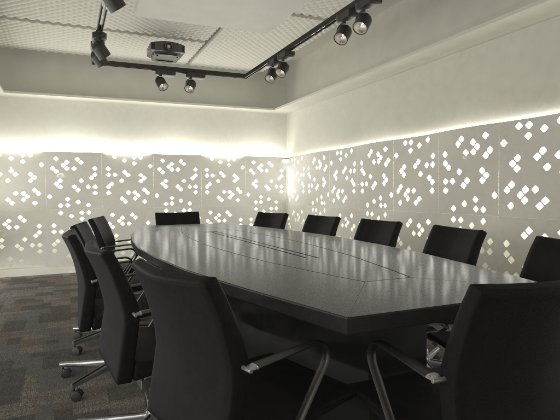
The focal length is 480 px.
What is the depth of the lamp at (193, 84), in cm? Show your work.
Edge pixels: (186, 76), (205, 76)
Real size ~ 18.2 cm
Apparent size = 205 - 186 = 19 px
Depth = focal length * real size / apparent size = 480 * 18.2 / 19 = 459.8 cm
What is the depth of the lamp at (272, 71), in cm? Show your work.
Edge pixels: (274, 55), (270, 83)
Real size ~ 23.9 cm
Apparent size = sqrt((274 - 270)**2 + (83 - 55)**2) = 28 px
Depth = focal length * real size / apparent size = 480 * 23.9 / 28 = 409.7 cm
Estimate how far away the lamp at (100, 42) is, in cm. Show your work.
Edge pixels: (97, 29), (103, 59)
Real size ~ 22.2 cm
Apparent size = sqrt((103 - 97)**2 + (59 - 29)**2) = 31 px
Depth = focal length * real size / apparent size = 480 * 22.2 / 31 = 343.7 cm
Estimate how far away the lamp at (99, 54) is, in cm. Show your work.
Edge pixels: (92, 38), (106, 63)
Real size ~ 21.8 cm
Apparent size = sqrt((106 - 92)**2 + (63 - 38)**2) = 29 px
Depth = focal length * real size / apparent size = 480 * 21.8 / 29 = 360.8 cm
